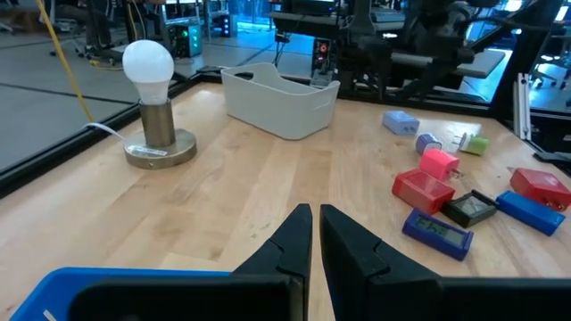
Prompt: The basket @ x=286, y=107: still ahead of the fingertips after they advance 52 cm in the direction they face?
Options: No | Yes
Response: No

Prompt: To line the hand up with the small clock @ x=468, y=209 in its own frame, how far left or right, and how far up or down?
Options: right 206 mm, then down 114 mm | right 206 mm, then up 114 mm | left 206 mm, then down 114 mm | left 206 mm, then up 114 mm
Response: right 206 mm, then down 114 mm

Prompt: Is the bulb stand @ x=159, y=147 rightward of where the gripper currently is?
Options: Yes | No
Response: No

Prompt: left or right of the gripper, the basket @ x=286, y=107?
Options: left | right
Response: left

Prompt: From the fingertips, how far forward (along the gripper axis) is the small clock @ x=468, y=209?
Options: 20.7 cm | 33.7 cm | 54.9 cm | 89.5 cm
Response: 20.7 cm

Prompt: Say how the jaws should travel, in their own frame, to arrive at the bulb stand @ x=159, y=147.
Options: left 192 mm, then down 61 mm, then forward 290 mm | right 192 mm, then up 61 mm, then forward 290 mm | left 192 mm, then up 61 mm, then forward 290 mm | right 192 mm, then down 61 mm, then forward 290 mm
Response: left 192 mm, then down 61 mm, then forward 290 mm

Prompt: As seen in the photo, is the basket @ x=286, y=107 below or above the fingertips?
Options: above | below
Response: above

